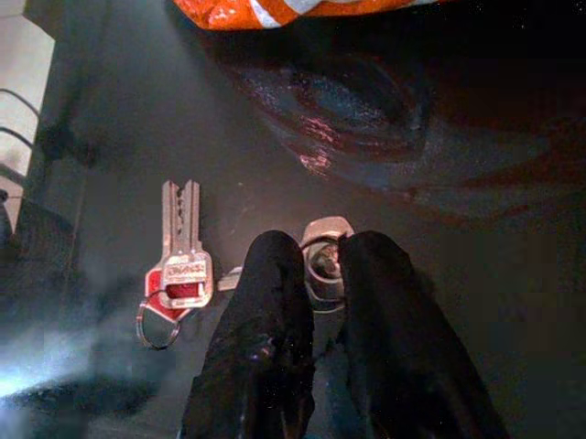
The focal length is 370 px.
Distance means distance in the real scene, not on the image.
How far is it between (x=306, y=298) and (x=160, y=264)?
84 millimetres

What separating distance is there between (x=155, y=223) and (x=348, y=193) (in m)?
0.084

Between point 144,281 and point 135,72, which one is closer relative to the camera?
point 144,281

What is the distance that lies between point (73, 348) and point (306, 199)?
11.4 cm

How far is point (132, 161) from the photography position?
0.577 ft

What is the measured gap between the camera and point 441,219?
0.137m

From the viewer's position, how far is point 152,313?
147 mm

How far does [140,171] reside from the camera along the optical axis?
0.567 feet

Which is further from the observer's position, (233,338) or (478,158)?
(478,158)

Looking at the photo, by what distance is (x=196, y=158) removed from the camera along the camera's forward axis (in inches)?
6.63

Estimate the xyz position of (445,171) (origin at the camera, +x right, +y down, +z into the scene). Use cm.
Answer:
(6.0, -1.7, 14.4)

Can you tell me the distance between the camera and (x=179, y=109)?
179mm

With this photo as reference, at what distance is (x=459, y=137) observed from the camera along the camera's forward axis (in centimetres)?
14.7

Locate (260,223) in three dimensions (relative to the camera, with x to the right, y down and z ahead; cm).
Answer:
(-1.3, 0.3, 15.2)

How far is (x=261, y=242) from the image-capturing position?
8.9cm

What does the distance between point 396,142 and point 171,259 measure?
101 mm

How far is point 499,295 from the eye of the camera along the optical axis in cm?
12.4

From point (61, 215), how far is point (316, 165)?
0.123m

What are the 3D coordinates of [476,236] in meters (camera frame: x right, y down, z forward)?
(0.066, 0.008, 0.132)

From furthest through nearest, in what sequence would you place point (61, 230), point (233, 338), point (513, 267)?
point (61, 230)
point (513, 267)
point (233, 338)

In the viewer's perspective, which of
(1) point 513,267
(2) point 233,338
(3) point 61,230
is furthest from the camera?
(3) point 61,230

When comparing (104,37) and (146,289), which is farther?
(104,37)
